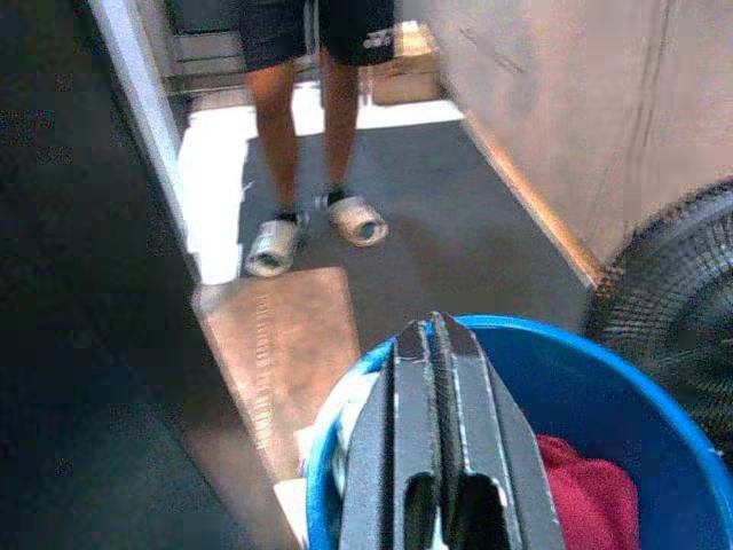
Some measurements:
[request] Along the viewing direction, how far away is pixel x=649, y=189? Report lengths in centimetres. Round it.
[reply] Its depth is about 88 cm.
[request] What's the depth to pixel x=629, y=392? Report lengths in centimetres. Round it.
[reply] Looks like 38 cm.
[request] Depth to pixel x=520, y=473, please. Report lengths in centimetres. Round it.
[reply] Depth: 7 cm.
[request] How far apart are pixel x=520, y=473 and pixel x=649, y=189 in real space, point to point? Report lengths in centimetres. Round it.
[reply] I'd say 97 cm.
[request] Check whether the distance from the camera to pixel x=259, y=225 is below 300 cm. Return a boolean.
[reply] true
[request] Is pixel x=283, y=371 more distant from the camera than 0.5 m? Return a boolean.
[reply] true
